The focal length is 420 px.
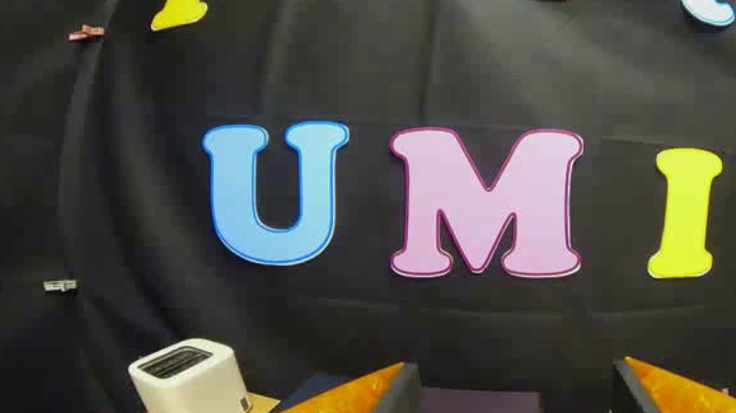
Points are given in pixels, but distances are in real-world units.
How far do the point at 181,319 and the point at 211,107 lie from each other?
572 millimetres

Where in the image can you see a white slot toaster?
[187, 384]

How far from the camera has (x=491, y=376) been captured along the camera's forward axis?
2.504ft

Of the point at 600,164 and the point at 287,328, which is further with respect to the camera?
the point at 287,328

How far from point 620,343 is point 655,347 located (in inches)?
3.36

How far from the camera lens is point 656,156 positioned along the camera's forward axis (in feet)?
2.217

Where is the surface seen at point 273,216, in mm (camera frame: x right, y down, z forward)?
(-202, 25, 868)

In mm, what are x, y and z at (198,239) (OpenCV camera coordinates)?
(-405, 87, 918)

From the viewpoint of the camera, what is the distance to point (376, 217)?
81.5 cm

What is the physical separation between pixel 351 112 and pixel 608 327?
719 mm

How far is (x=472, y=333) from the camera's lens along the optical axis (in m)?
0.771

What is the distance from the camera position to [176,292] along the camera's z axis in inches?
37.06

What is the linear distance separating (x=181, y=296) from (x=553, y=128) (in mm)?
955

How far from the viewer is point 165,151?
3.066 ft

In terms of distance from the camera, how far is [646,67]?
0.681m

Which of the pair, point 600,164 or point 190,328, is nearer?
point 600,164

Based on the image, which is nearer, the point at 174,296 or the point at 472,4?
the point at 472,4

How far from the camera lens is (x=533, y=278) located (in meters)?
0.738
